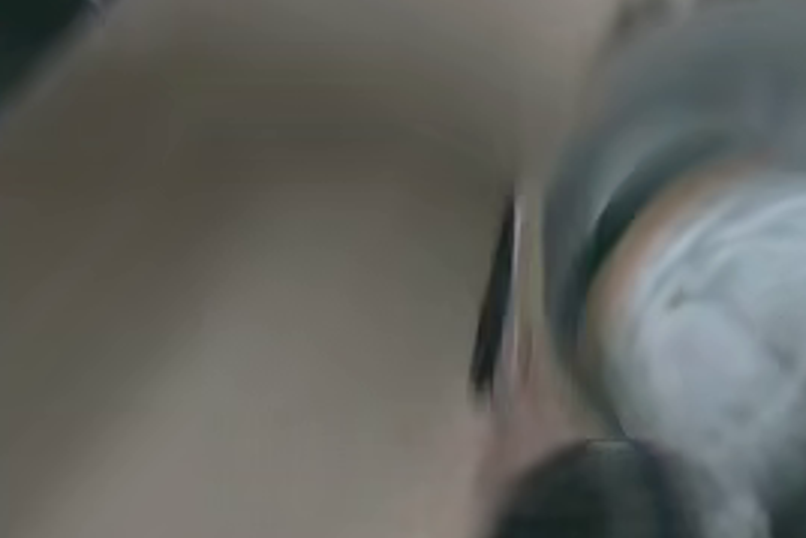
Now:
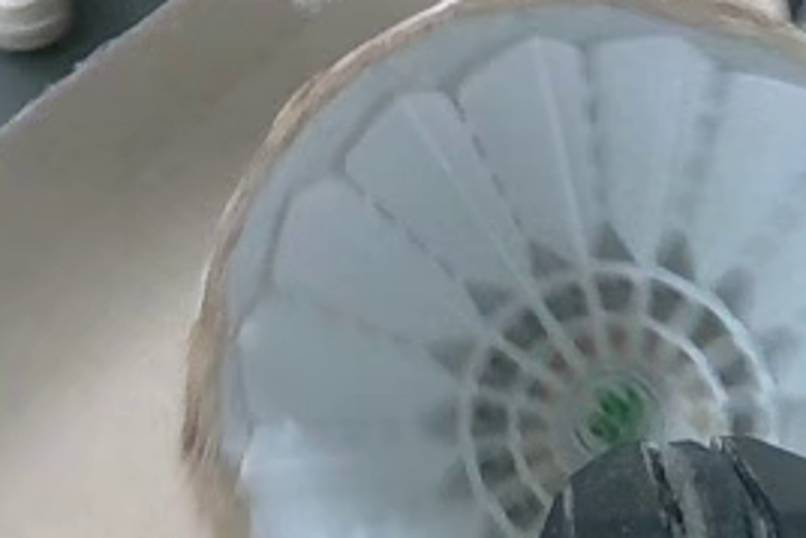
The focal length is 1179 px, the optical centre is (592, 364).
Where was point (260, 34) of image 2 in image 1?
[157, 94]
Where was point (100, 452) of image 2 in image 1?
[118, 501]
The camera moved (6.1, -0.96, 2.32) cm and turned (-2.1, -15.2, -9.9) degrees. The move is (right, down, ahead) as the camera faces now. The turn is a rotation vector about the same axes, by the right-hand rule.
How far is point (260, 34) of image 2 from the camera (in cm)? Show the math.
In image 1: (157, 94)
Lens distortion: small
Corrected for the turn = (157, 94) rotated by (2.1, 15.2, 9.9) degrees = (537, 22)
Disparity in x = 537 - 260 = 277 px
Pixels from centre = 537 - 592 = -55 px
Depth = (focal length · move right - pixels from centre · move ahead) / disparity = (1179 · 6.1 - (-55) · 2.32) / 277 = (7191.9 - (-127.6)) / 277 = 7319.5 / 277 = 26.4 cm
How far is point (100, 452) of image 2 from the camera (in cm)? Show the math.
In image 1: (118, 501)
Lens distortion: small
Corrected for the turn = (118, 501) rotated by (2.1, 15.2, 9.9) degrees = (441, 398)
Disparity in x = 441 - 100 = 341 px
Pixels from centre = 441 - 592 = -151 px
Depth = (focal length · move right - pixels from centre · move ahead) / disparity = (1179 · 6.1 - (-151) · 2.32) / 341 = (7191.9 - (-350.32)) / 341 = 7542.22 / 341 = 22.1 cm
